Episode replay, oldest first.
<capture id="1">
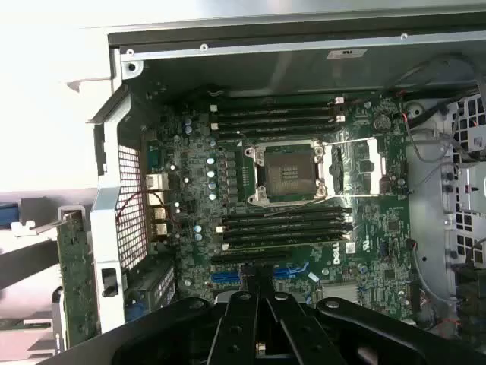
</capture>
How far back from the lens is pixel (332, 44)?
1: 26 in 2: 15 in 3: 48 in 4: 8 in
4
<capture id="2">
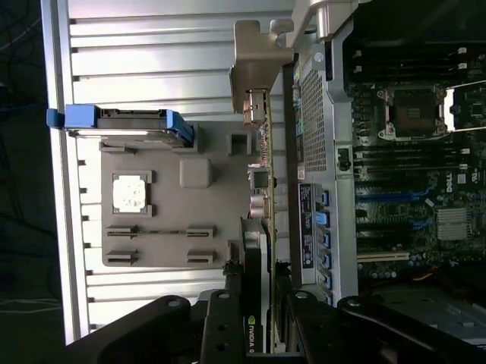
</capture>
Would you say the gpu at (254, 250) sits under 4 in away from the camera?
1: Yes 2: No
2
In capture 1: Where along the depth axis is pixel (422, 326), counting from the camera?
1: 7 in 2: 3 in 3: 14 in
3
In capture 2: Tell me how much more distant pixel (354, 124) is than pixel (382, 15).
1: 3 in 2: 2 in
1
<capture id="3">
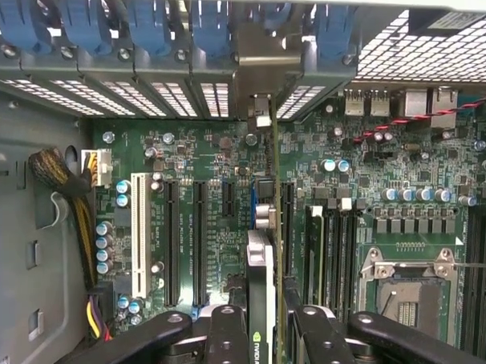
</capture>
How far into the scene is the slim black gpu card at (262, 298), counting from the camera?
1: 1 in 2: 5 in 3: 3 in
2
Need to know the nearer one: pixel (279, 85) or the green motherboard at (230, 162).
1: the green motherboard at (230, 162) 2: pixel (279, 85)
2
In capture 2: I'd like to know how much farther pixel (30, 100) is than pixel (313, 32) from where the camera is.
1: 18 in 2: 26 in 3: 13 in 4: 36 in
4
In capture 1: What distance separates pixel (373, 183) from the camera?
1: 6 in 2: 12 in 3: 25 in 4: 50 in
2
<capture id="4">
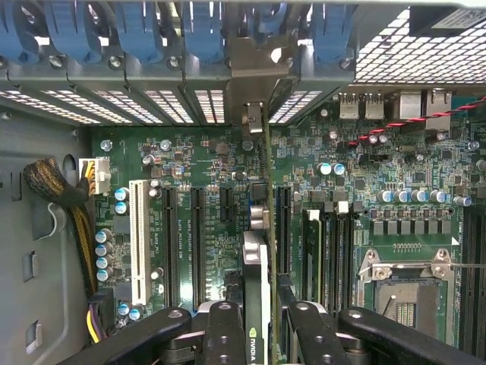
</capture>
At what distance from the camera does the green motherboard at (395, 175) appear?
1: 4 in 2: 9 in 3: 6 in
2
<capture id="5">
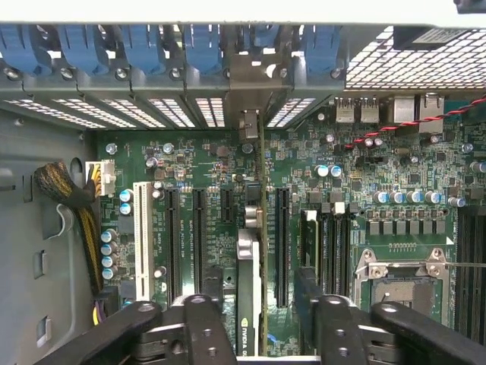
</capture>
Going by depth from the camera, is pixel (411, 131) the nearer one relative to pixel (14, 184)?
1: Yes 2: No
2
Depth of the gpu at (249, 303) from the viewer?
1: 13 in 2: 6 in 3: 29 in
2
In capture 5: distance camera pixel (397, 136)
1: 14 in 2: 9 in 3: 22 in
2
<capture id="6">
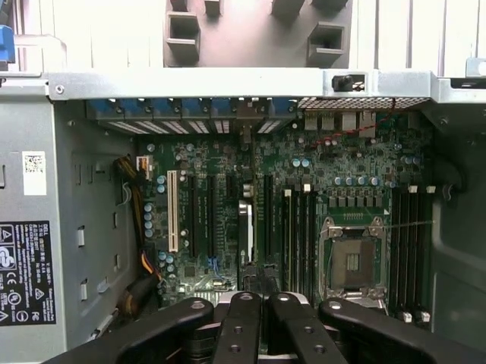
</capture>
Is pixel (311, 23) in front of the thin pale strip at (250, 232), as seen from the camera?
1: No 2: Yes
1
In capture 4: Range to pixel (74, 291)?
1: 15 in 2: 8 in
2
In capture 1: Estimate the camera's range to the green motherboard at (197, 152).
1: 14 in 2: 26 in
1
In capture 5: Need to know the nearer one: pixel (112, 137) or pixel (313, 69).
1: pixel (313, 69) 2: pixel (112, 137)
1
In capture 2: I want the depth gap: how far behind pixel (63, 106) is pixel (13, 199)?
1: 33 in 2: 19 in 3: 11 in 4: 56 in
1
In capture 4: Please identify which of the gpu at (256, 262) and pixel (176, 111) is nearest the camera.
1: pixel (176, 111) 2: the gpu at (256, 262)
2
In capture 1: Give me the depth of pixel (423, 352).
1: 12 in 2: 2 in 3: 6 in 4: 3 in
4
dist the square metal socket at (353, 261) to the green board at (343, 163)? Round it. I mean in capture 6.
4 in
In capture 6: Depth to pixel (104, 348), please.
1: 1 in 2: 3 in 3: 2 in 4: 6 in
2
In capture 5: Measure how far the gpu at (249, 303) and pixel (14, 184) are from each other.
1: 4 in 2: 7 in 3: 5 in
3
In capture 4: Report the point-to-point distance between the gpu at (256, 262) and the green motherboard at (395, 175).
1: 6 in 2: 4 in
1
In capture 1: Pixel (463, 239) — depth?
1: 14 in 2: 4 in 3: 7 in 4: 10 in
1
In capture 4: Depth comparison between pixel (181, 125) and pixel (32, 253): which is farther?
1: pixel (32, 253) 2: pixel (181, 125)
2
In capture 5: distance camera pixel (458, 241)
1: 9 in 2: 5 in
1
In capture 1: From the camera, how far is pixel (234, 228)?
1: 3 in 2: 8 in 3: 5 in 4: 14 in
4
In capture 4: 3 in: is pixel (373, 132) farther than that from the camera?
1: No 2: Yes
2
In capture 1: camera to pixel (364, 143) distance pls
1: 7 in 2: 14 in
2
